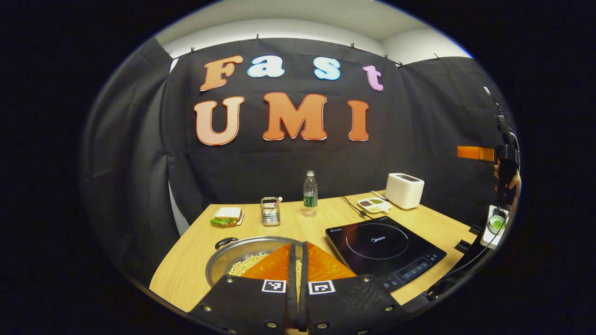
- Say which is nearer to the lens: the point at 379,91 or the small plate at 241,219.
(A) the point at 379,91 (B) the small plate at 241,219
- B
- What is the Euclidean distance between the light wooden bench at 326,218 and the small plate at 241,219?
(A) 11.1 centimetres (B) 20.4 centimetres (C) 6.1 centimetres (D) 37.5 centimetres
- D
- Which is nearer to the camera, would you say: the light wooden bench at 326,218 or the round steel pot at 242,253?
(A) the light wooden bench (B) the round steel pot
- B
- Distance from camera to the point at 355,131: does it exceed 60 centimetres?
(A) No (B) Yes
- B
